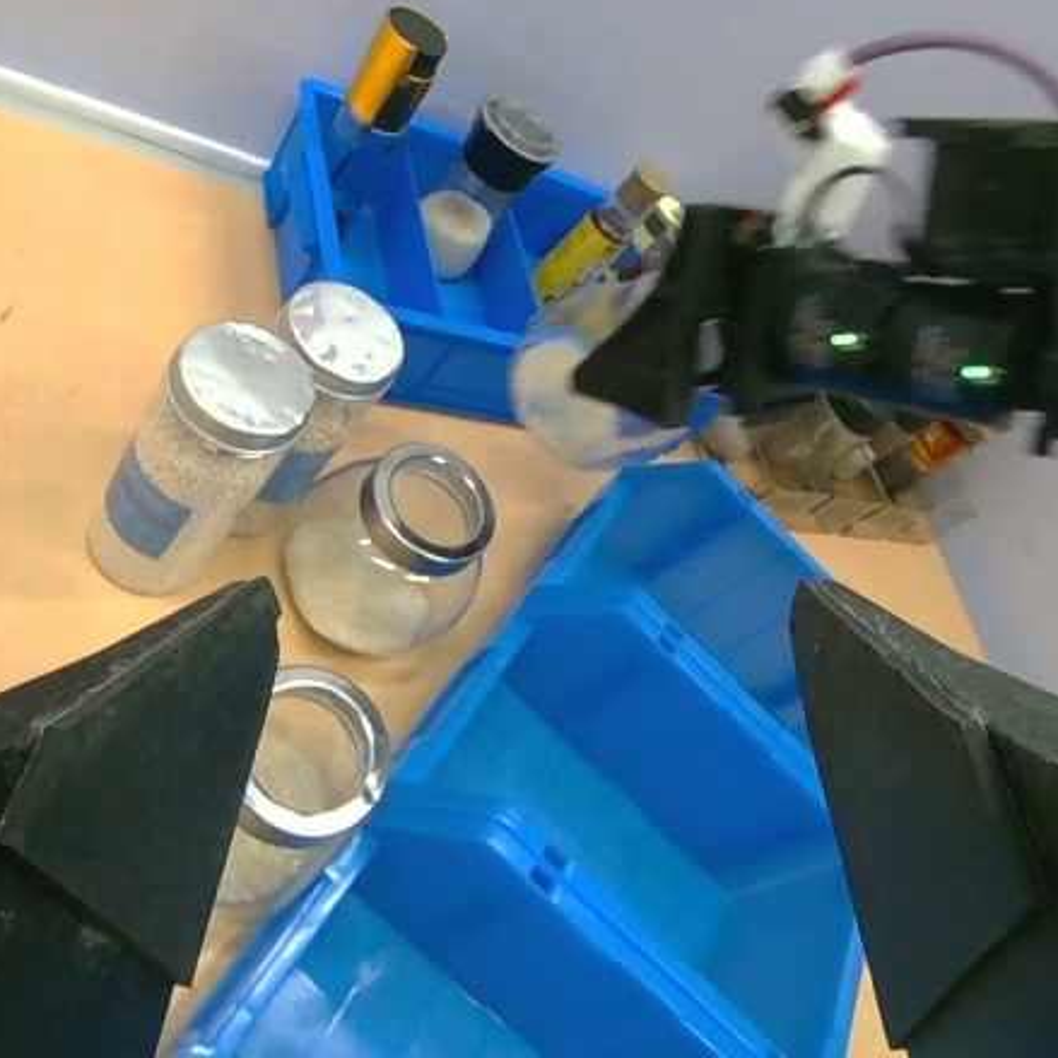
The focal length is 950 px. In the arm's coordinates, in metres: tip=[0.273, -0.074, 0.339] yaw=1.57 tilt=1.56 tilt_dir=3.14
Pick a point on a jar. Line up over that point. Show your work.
Jar: at (384, 550)
Spot straight below the gripper: (74, 977)
Gap right in the picture ≈ 0.069 m
Gap up in the picture ≈ 0.179 m
Picture right, in the arm's axes = (cos(yaw), sin(yaw)) = (cos(1.57), sin(1.57)) = (0.001, 1.000)
Picture up, in the arm's axes = (-sin(yaw), cos(yaw)) = (-1.000, 0.001)
Move = gap right × picture right + gap up × picture up = 0.069 × (0.001, 1.000) + 0.179 × (-1.000, 0.001) = (-0.179, 0.069) m
New position = tip + move = (0.273, -0.074) + (-0.179, 0.069) = (0.094, -0.005) m
Length of the move = √((-0.179)² + 0.069²) = 0.192 m
Lined up to begin with (within 0.02 m)? 0.192 ≥ 0.02, so no
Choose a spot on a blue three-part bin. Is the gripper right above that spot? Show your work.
Blue three-part bin: at (560, 936)
Spot straight below the gripper: (74, 977)
Gap right in the picture ≈ 0.169 m
Gap up in the picture ≈ 0.020 m
Picture right, in the arm's axes = (cos(yaw), sin(yaw)) = (cos(1.57), sin(1.57)) = (0.001, 1.000)
Picture up, in the arm's axes = (-sin(yaw), cos(yaw)) = (-1.000, 0.001)
Move = gap right × picture right + gap up × picture up = 0.169 × (0.001, 1.000) + 0.020 × (-1.000, 0.001) = (-0.020, 0.169) m
New position = tip + move = (0.273, -0.074) + (-0.020, 0.169) = (0.253, 0.095) m
Length of the move = √((-0.020)² + 0.169²) = 0.170 m
Lined up (within 0.02 m)? 0.170 ≥ 0.02, so no
